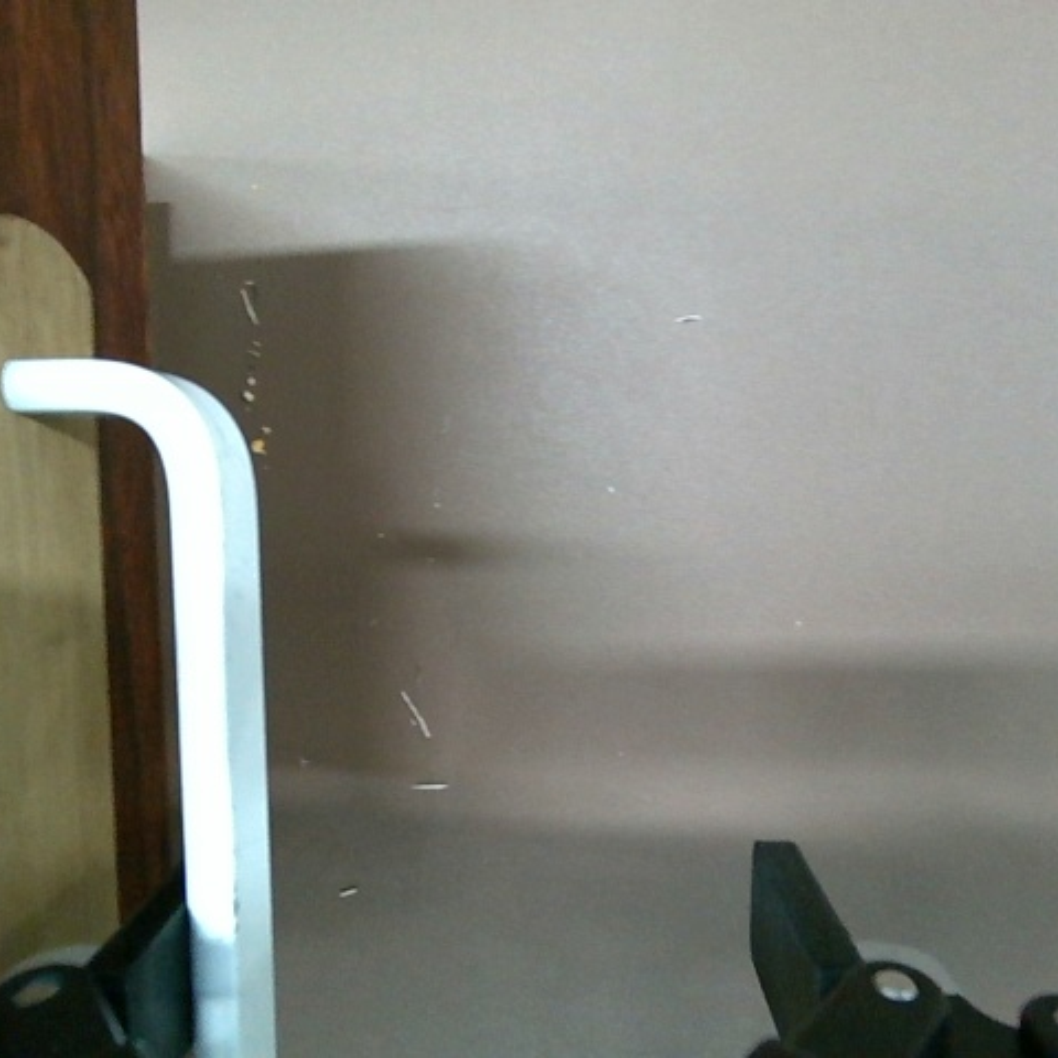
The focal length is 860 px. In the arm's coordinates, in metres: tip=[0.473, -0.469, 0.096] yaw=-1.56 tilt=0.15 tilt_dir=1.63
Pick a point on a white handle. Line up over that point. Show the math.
White handle: pixel (192, 430)
Spot straight below the gripper: (572, 704)
Gap right in the image ≈ -0.031 m
Gap up in the image ≈ 0.082 m
Image right, in the arm's axes = (cos(yaw), sin(yaw)) = (cos(-1.56), sin(-1.56)) = (0.011, -1.000)
Image up, in the arm's axes = (-sin(yaw), cos(yaw)) = (1.000, 0.011)
Move = gap right · image right + gap up · image up = -0.031 · (0.011, -1.000) + 0.082 · (1.000, 0.011) = (0.082, 0.032) m
New position = tip + move = (0.473, -0.469) + (0.082, 0.032) = (0.555, -0.437) m
Distance to move = √(0.082² + 0.032²) = 0.088 m
Lined up before moving (within 0.02 m)? 0.088 ≥ 0.02, so no
